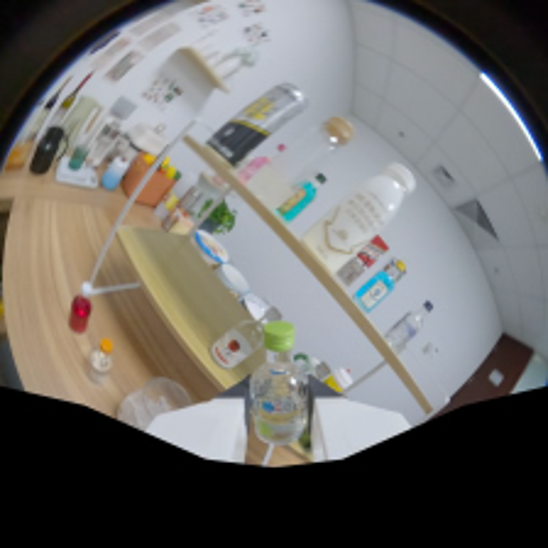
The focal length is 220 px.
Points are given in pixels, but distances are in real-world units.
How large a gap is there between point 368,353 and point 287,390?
2.16m

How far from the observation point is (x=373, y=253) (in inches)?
73.23

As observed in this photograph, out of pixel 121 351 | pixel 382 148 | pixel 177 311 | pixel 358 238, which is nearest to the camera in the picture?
pixel 358 238

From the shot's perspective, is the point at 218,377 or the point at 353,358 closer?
the point at 218,377

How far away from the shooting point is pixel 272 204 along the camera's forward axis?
0.23m

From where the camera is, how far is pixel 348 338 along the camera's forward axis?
1953mm

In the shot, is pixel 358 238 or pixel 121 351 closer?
pixel 358 238

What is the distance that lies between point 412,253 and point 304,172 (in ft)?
6.70

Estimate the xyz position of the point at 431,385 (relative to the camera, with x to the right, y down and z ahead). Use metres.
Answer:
(1.874, 1.308, 1.737)

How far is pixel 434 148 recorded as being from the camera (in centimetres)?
118.7

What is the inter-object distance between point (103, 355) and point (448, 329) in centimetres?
264.8

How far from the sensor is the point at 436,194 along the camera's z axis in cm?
164.9

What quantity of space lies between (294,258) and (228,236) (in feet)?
2.36

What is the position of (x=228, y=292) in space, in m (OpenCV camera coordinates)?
(-0.089, 0.033, 0.411)

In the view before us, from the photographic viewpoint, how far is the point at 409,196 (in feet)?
5.68

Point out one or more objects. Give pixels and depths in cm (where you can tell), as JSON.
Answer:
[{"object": "green cap", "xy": [280, 336], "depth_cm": 10.5}, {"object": "small red bottle", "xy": [81, 314]}, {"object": "wooden worktop", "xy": [50, 245]}]

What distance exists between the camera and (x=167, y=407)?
20.4 centimetres

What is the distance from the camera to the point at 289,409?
0.11 metres
